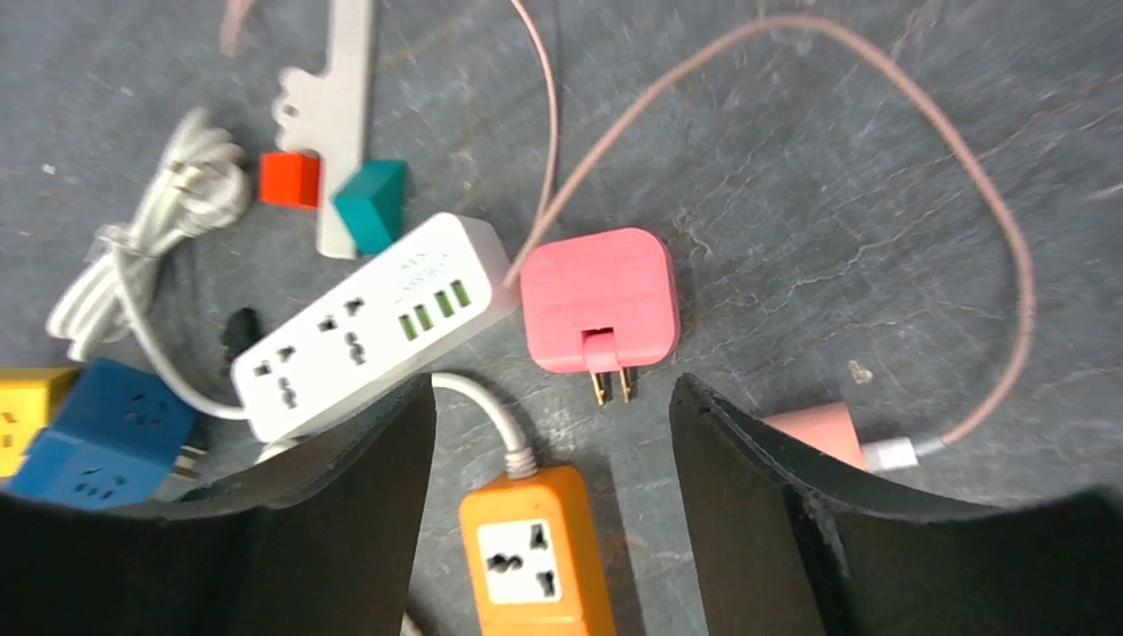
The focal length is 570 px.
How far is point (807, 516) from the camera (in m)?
0.068
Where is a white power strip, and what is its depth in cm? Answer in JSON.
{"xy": [427, 294], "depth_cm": 25.4}
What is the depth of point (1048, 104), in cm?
19.5
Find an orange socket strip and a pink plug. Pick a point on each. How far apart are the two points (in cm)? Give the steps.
Orange socket strip: pixel (539, 586), depth ≈ 23.5 cm
Pink plug: pixel (597, 277), depth ≈ 23.9 cm
Gap across the image ≈ 13.0 cm
Depth gap = 23.9 − 23.5 = 0.4 cm
Distance = √(gap across the image² + depth gap²) = √(13.0² + 0.4²) = 13.0 cm
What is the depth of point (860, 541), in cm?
5.6
